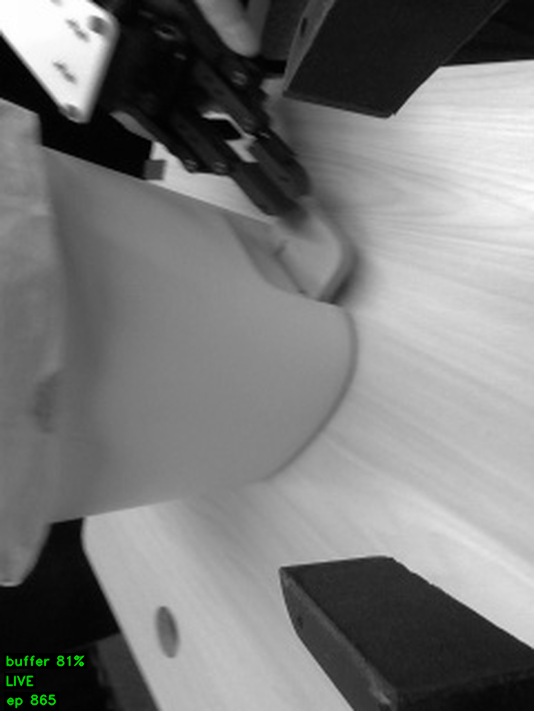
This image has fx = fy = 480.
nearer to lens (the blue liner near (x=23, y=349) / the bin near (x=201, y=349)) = blue liner
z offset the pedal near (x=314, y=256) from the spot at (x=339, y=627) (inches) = 8.9
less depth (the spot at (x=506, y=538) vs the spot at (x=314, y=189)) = spot at (x=506, y=538)
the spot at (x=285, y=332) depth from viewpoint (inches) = 10.6
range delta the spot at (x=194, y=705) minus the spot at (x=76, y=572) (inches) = -39.9
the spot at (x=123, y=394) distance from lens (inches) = 8.5
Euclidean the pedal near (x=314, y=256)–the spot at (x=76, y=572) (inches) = 59.3
